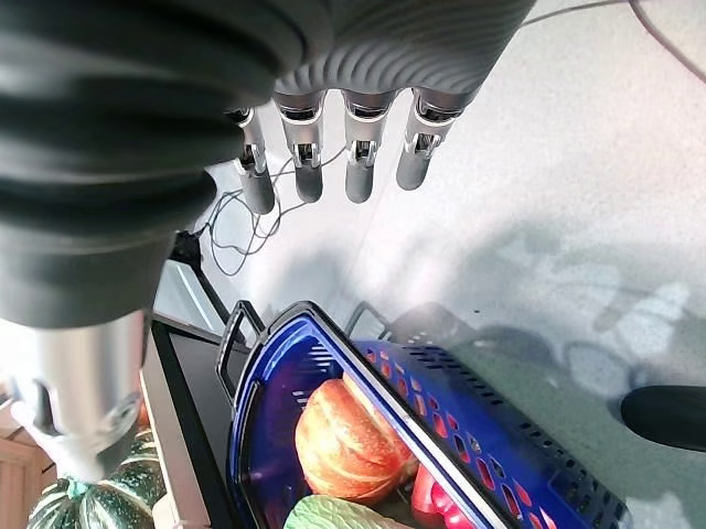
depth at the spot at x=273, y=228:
1.277 meters
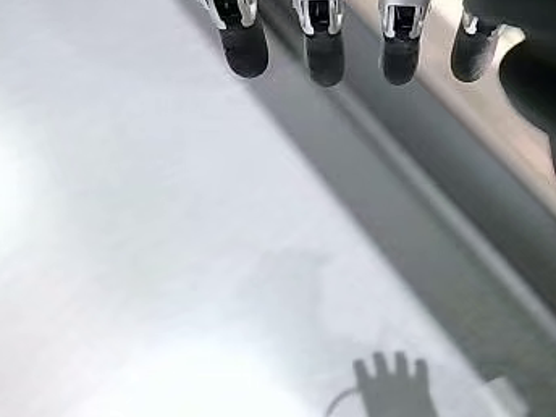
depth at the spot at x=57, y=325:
0.702 meters
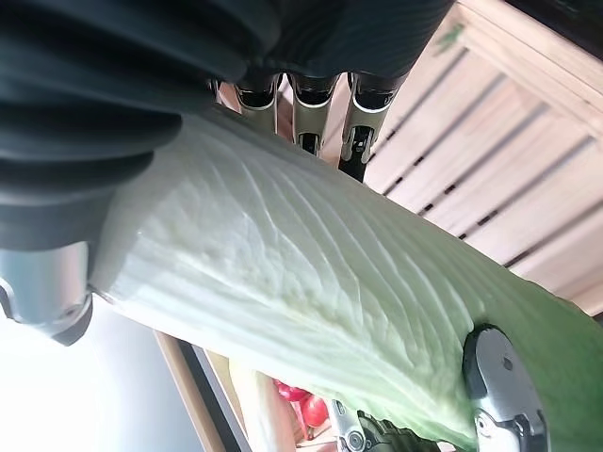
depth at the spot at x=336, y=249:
0.102 meters
